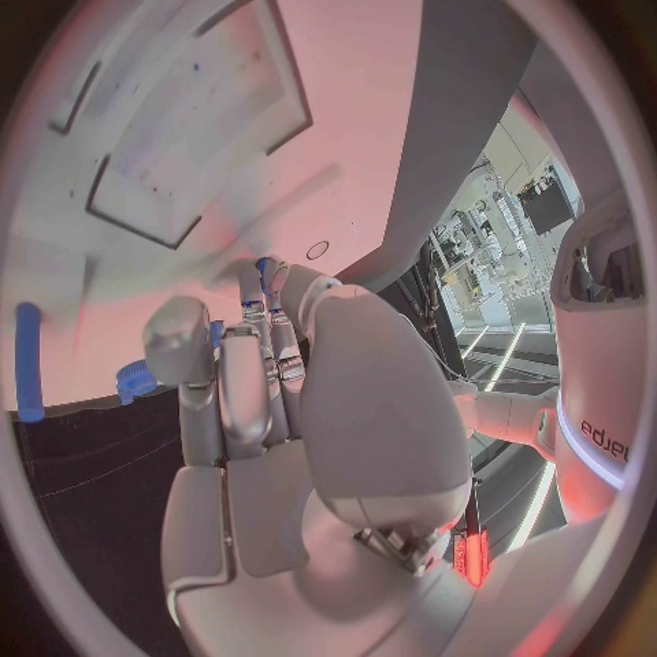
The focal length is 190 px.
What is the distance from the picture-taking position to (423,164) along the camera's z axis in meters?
0.124

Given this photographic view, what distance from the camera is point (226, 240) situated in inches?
3.72

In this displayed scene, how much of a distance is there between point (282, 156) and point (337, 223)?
3.20 inches

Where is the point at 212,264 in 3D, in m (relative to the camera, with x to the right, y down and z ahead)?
(-0.070, -0.032, 0.104)

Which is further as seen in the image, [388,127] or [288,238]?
[288,238]

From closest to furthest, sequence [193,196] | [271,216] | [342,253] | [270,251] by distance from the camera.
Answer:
[193,196] < [271,216] < [270,251] < [342,253]

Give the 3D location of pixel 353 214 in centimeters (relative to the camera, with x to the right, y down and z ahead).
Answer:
(2.7, -7.7, 14.4)

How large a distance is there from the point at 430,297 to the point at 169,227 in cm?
71.7

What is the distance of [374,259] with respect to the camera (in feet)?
0.946

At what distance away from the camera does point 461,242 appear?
8.031ft

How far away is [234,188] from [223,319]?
0.128 metres

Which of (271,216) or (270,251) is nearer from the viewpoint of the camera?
(271,216)

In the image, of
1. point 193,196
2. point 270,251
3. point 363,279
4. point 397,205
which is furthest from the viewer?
point 363,279

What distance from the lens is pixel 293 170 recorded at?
0.080m

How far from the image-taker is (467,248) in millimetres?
2410

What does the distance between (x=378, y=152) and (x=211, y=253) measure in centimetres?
11.5

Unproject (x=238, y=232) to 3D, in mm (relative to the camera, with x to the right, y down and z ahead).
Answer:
(-47, -44, 94)

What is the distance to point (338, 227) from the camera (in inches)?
5.94

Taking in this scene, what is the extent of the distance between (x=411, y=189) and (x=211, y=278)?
18.8 centimetres

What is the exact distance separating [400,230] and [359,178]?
152mm

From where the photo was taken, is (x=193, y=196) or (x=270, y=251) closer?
(x=193, y=196)

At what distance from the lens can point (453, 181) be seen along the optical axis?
0.173 m

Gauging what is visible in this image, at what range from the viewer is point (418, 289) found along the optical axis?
0.667m
